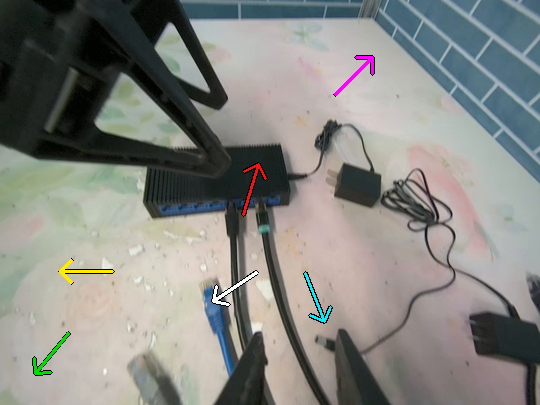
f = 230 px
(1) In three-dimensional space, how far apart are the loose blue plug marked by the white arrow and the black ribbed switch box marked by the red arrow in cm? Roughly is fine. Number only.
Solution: 14
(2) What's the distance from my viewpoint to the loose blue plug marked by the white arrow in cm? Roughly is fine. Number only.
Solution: 20
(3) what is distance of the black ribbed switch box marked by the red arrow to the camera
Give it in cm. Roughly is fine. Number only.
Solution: 26
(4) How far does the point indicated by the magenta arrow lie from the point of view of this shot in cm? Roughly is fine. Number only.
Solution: 46
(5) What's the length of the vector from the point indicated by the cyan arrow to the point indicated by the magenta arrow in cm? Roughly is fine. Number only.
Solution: 49
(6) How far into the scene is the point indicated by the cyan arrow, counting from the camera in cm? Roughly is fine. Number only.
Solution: 20
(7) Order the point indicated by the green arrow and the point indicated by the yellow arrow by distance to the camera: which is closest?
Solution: point indicated by the green arrow
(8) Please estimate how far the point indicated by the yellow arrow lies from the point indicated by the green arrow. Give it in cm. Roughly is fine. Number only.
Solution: 7
